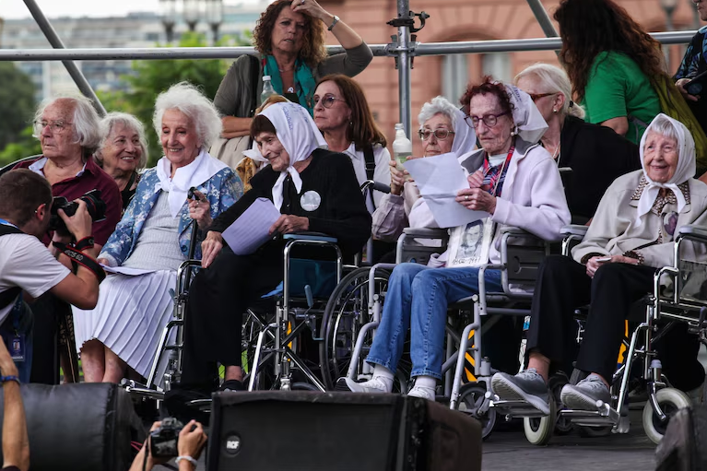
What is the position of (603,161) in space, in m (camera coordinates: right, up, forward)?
(0.99, 0.29, 10.60)

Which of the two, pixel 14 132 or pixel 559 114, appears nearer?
pixel 559 114

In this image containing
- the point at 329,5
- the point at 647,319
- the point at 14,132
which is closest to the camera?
the point at 647,319

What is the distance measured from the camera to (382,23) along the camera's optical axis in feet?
148

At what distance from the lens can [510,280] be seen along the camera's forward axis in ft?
31.3

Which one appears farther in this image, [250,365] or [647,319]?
[250,365]

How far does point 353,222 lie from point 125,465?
9.66 ft

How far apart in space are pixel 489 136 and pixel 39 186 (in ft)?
5.82

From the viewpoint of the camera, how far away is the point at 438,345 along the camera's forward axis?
31.1ft

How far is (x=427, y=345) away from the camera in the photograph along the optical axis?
9446 mm

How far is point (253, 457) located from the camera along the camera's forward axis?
708cm

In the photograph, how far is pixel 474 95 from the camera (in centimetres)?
1024

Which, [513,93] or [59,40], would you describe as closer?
[513,93]

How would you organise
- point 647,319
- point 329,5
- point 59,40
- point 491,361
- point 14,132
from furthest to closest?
point 14,132 > point 329,5 > point 59,40 > point 491,361 > point 647,319

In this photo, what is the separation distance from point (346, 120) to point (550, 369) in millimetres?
2644

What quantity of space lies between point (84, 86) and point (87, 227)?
4803 mm

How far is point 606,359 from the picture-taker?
8.93 m

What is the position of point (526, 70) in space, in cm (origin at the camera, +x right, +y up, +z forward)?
(72, 68, 1105)

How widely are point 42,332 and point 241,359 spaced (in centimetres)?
86

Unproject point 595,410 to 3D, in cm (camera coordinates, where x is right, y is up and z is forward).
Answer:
(79, -57, 863)

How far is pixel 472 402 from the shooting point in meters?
9.47

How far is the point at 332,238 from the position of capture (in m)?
10.5

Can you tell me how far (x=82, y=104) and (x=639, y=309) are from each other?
3341mm
